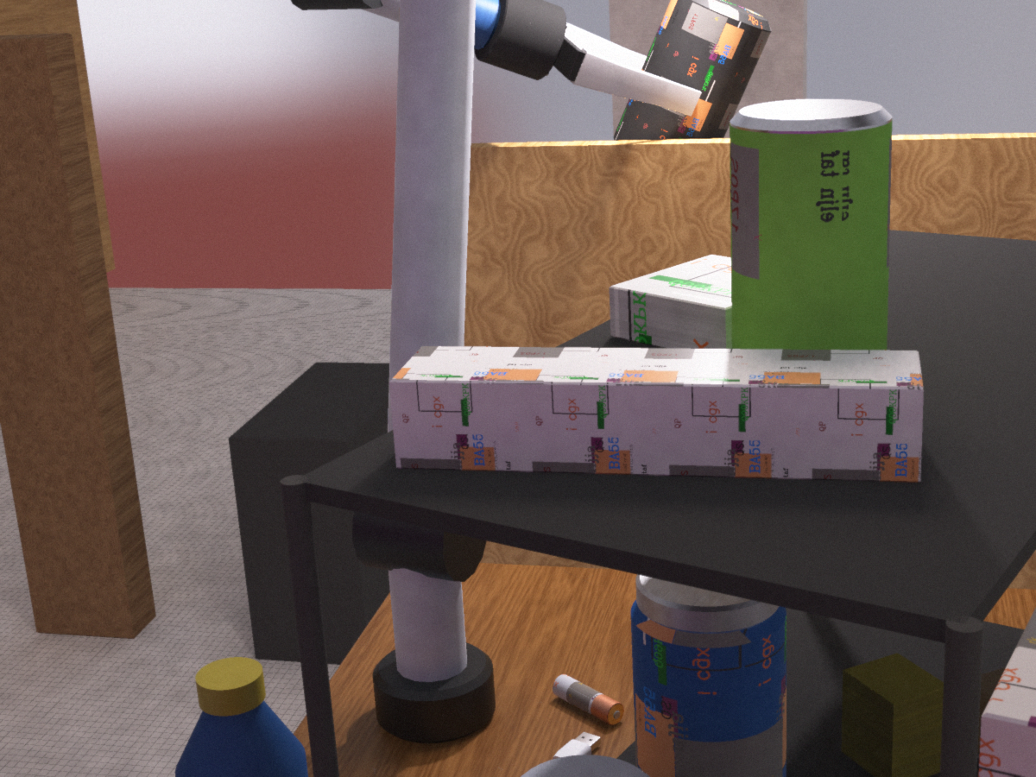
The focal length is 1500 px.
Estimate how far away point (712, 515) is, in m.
0.530
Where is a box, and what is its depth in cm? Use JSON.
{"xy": [662, 412], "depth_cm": 56.0}
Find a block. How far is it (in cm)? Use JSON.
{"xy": [892, 717], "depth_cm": 79.4}
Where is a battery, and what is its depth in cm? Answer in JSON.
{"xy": [588, 699], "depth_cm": 90.7}
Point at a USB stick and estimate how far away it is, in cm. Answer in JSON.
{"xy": [579, 746], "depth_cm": 86.6}
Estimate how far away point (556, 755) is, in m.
0.858
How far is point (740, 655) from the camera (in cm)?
73.8
